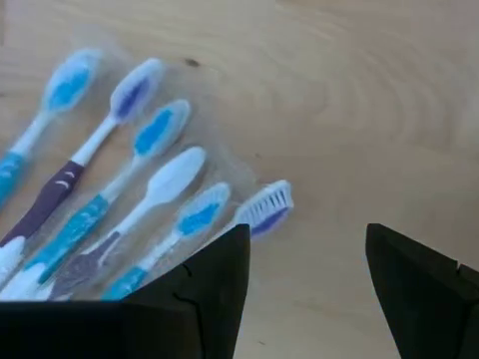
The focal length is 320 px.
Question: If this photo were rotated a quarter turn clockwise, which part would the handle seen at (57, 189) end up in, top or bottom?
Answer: Top

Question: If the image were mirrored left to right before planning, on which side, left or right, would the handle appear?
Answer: Right

